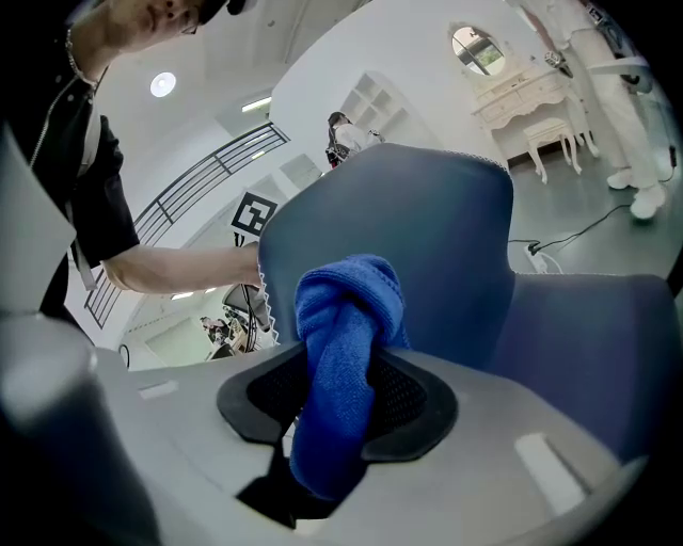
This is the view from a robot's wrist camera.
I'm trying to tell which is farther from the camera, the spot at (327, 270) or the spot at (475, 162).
The spot at (475, 162)
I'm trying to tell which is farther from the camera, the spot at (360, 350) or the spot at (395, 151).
The spot at (395, 151)
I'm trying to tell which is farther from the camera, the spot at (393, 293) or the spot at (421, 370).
The spot at (393, 293)
